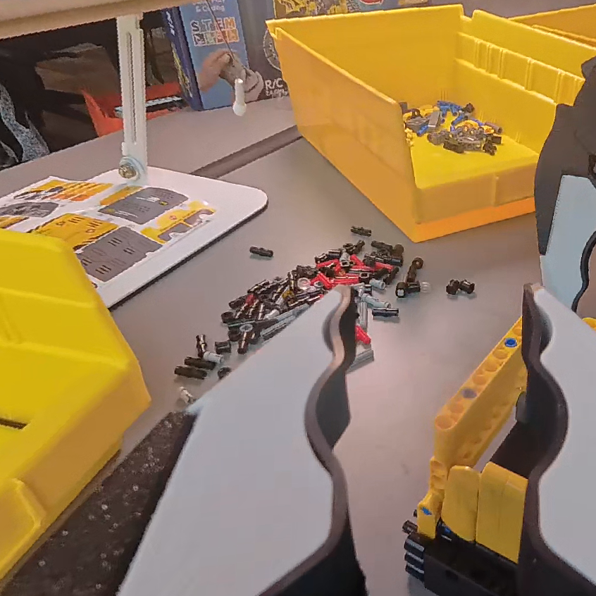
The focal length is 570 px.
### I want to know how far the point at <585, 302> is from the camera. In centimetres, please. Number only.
33.0

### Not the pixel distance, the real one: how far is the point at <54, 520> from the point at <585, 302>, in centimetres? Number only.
30.0

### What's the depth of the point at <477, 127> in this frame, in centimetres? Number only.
55.7

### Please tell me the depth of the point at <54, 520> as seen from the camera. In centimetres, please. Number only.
25.7

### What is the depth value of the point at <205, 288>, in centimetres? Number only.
40.3

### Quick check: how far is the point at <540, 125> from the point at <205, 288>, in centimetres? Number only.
34.4

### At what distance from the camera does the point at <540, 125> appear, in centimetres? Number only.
51.2

